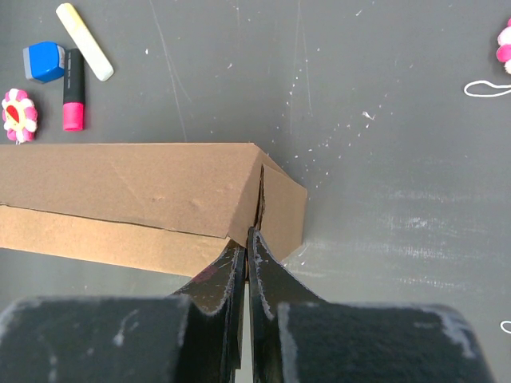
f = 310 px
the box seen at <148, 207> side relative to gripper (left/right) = Left
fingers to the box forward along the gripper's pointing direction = 17 millimeters
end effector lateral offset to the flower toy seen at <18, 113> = Left by 307 millimeters
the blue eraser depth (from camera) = 400 millimeters
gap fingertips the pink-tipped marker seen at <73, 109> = 354 millimeters
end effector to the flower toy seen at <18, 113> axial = 264 millimeters
